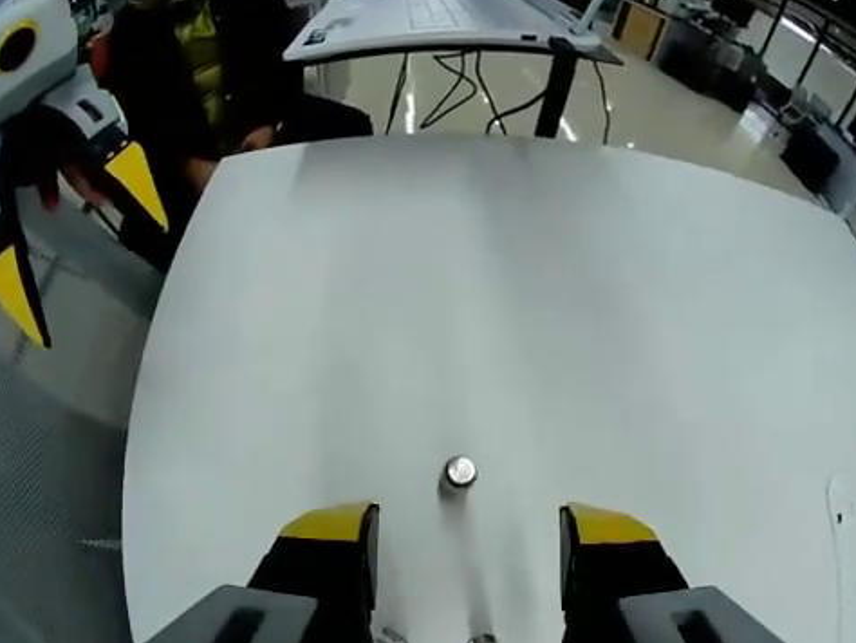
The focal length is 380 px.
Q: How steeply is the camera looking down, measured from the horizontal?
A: around 57°
